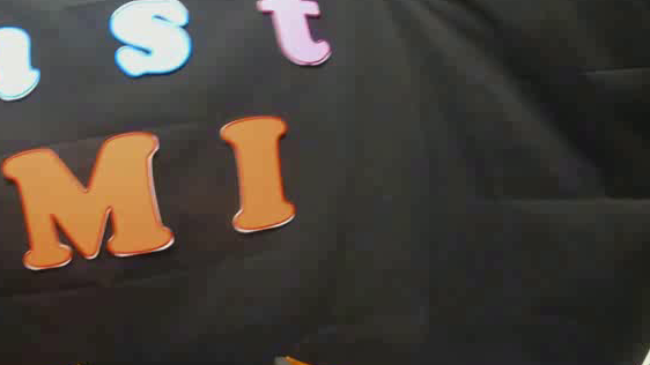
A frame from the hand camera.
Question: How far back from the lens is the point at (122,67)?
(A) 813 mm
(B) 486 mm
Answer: A

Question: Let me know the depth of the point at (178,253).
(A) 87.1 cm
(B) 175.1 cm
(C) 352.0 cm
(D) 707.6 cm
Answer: A

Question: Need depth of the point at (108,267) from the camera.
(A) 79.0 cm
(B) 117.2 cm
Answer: A

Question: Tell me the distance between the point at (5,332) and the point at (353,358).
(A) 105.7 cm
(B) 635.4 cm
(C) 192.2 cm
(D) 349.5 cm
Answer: A

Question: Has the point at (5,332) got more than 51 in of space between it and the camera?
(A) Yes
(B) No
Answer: B

